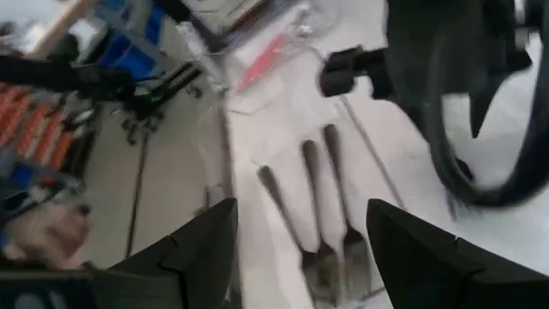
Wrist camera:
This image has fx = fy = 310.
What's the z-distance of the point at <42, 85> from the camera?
0.702 meters
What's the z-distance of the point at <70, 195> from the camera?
3.024 meters
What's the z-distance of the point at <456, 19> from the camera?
0.151 meters
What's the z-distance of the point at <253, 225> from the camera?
0.386 meters
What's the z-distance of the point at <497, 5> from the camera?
0.149 meters
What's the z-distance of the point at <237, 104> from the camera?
0.542 meters
